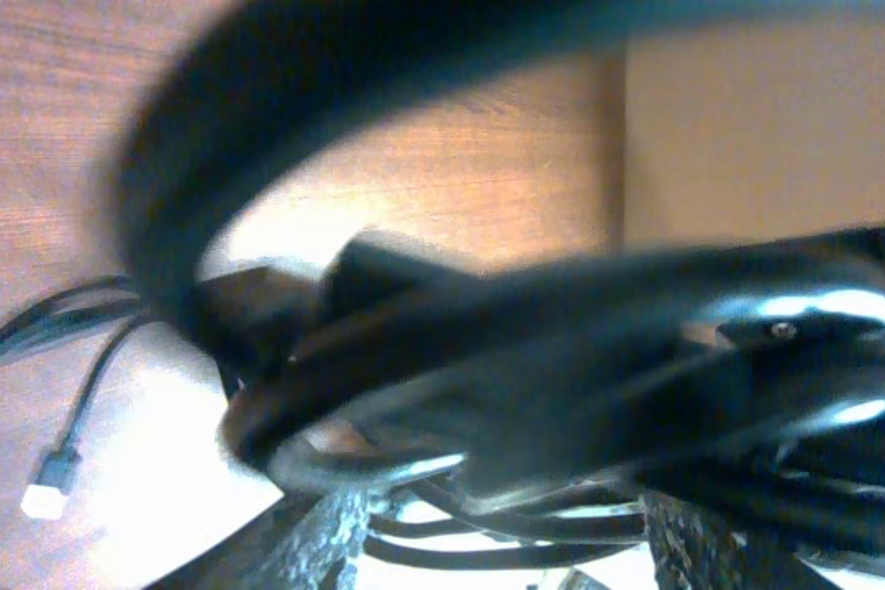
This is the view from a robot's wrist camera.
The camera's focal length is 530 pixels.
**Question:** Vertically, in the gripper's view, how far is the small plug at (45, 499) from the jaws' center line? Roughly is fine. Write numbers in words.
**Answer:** Sixteen centimetres down.

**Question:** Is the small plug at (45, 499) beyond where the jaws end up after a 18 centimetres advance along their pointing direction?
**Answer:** Nope.

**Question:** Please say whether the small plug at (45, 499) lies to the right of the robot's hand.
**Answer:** Nope.

